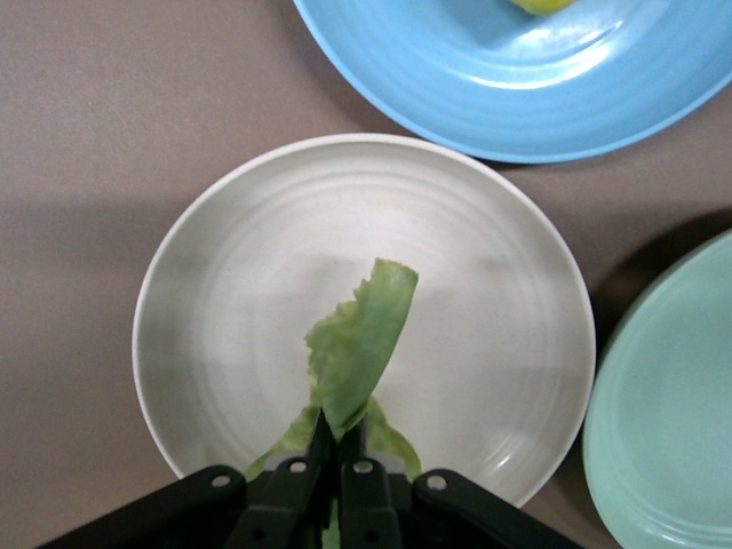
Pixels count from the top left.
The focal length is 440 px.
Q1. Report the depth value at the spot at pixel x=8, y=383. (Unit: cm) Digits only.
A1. 21.9

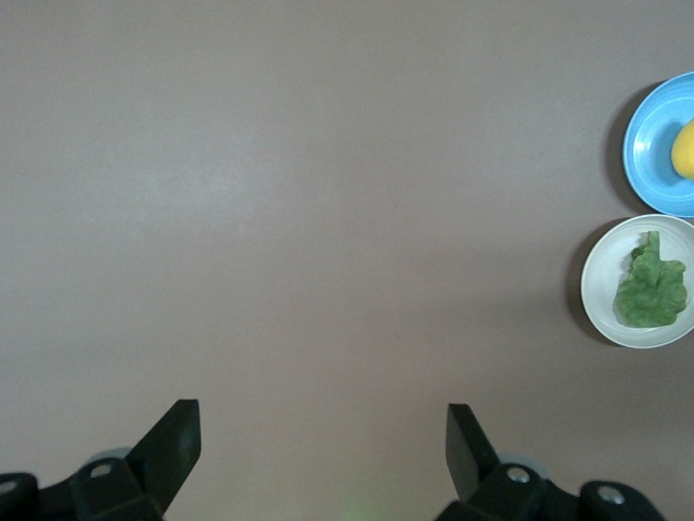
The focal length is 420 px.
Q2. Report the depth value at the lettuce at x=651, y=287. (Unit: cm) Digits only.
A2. 61.1

